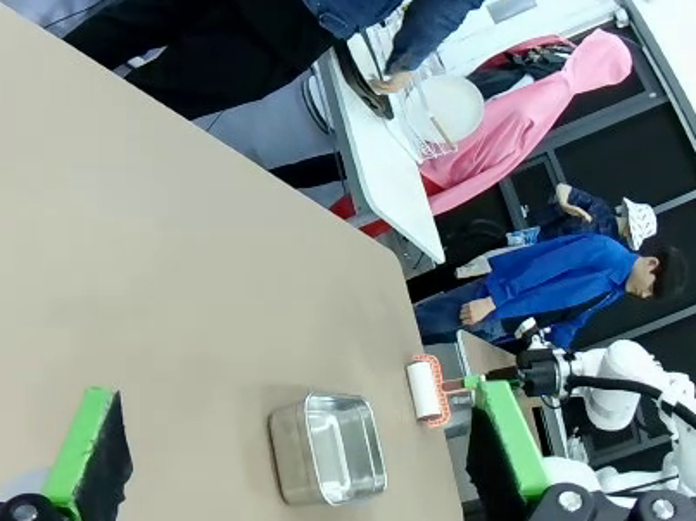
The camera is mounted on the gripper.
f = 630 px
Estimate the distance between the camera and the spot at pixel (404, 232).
152.2cm
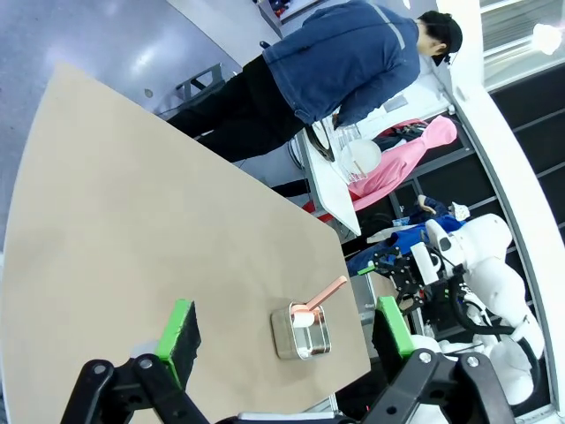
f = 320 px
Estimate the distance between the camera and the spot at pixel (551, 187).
302.5cm
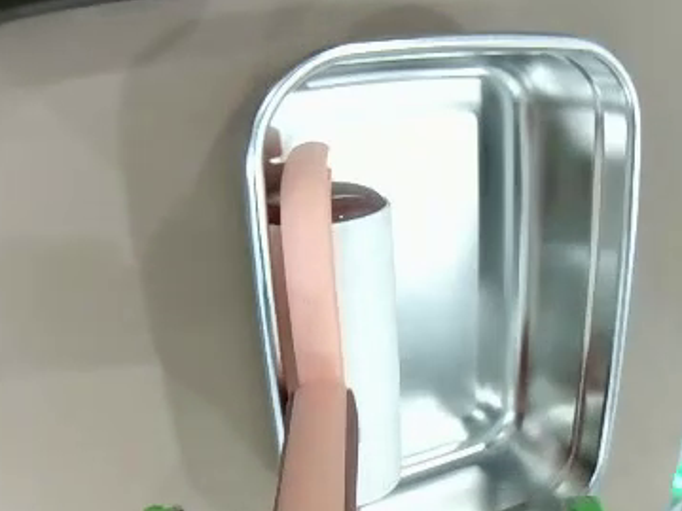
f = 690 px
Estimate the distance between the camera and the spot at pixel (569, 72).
21.0cm
